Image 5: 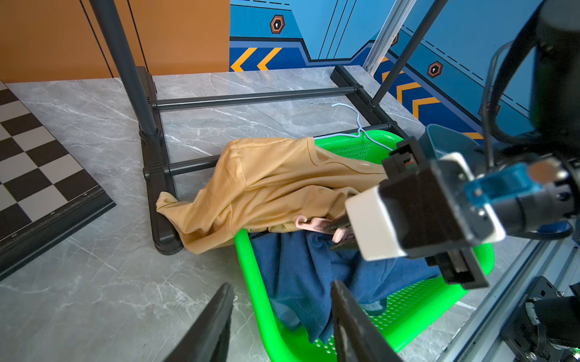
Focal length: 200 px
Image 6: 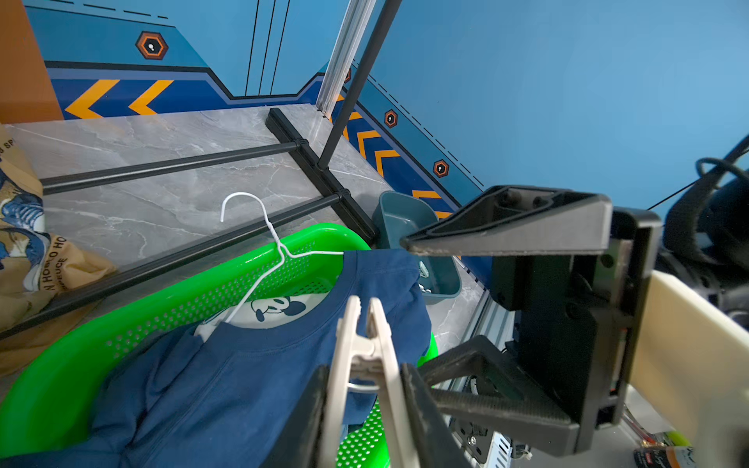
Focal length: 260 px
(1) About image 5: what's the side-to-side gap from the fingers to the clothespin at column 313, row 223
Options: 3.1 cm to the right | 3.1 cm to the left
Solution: 3.1 cm to the right
